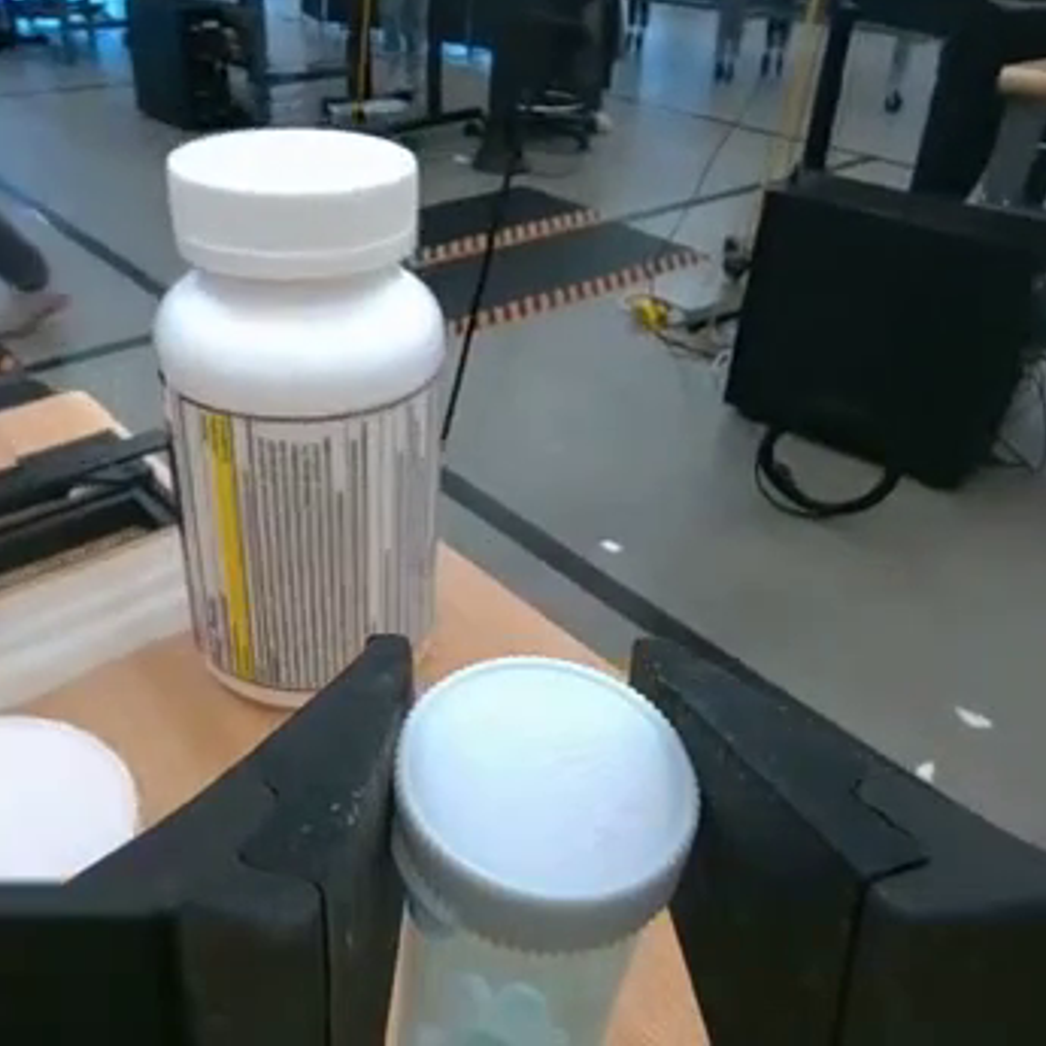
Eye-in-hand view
**Leaving out the nearer of the large white bottle near x=289, y=410 and the white cap near x=538, y=789 to the camera, is the large white bottle near x=289, y=410 the one left?**
yes

**If you packed items into a bag while scanning the picture left to right, would the white cap near x=538, y=789 go in after the large white bottle near x=289, y=410?**
yes

**Looking from the camera, on which side of the white cap near x=538, y=789 would you fail to find the large white bottle near x=289, y=410, right or left?**
right

**Which of the white cap near x=538, y=789 or the large white bottle near x=289, y=410 leaves more empty space between itself and the top of the image?**
the white cap

**Would it be correct to say the large white bottle near x=289, y=410 sits farther from the lens than the white cap near x=538, y=789?**
yes

